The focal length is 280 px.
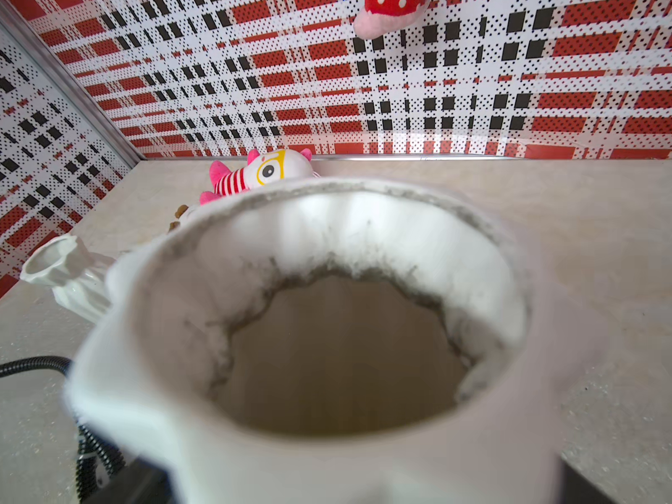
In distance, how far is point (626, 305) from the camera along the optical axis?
294 mm

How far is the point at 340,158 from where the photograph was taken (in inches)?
23.35

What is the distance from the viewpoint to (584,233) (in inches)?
14.01

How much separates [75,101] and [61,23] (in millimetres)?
163

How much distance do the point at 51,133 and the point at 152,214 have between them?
0.31 meters

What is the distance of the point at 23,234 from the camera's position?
2.092 ft

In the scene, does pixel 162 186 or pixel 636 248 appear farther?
pixel 162 186

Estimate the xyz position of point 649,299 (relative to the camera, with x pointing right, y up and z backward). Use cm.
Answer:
(33.3, -4.7, -29.3)

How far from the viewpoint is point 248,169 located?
1.542ft

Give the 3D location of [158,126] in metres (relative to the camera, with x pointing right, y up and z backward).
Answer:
(-0.447, 0.296, -0.714)

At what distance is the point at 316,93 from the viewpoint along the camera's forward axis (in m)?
0.53

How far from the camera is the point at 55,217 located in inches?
26.87

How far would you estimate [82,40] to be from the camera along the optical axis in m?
0.59

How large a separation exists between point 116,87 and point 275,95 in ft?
1.34

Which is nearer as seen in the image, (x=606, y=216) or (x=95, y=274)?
(x=95, y=274)

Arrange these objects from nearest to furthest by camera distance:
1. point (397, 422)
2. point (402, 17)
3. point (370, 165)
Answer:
point (397, 422)
point (402, 17)
point (370, 165)

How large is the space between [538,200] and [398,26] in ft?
0.96
